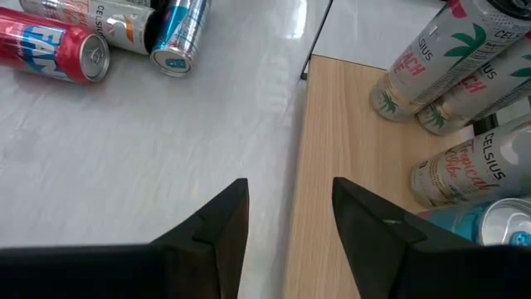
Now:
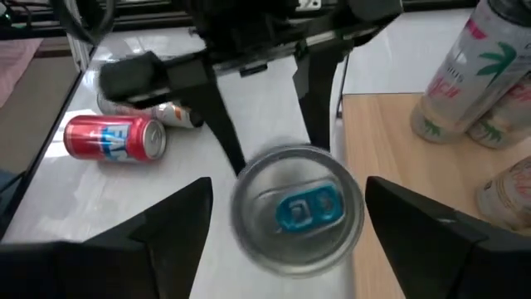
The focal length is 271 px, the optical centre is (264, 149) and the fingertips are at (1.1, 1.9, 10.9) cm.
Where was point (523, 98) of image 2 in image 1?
[473, 89]
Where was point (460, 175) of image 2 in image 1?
[402, 153]
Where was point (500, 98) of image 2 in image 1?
[455, 85]
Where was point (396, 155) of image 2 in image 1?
[350, 125]
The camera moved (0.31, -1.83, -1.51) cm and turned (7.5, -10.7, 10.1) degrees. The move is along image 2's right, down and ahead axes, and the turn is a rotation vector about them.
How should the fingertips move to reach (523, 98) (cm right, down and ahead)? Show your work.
Match in image 1: (473, 89)
Lens distortion: small
With the camera's turn undone = (473, 89) rotated by (-7.5, 10.7, -10.1) degrees = (545, 72)
Shift in y = 72 - 98 = -26 px
Pixels from centre = 72 - 149 = -77 px
Depth = (focal length × move down - pixels from centre × move ahead) / shift = (271 × (-1.83) - (-77) × (-1.51)) / (-26) = (-495.93 - 116.27) / (-26) = -612.2 / (-26) = 23.5 cm
Right of the camera ≈ 22.8 cm
Down from the camera ≈ -4.5 cm
Offset = (right, down, depth) - fingertips = (22.8, -4.5, 23.5) - (1.1, 1.9, 10.9) = (21.7, -6.4, 12.6) cm
Between the fingers? no
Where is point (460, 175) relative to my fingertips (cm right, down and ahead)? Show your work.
Match in image 1: (402, 153)
Lens distortion: small, but there's too little parallax to triangulate reliably
Estimated depth ≈ 28.7 cm
Right of the camera ≈ 21.1 cm
Down from the camera ≈ 2.8 cm
Offset = (right, down, depth) - fingertips = (21.1, 2.8, 28.7) - (1.1, 1.9, 10.9) = (20.0, 0.9, 17.8) cm
Between the fingers? no
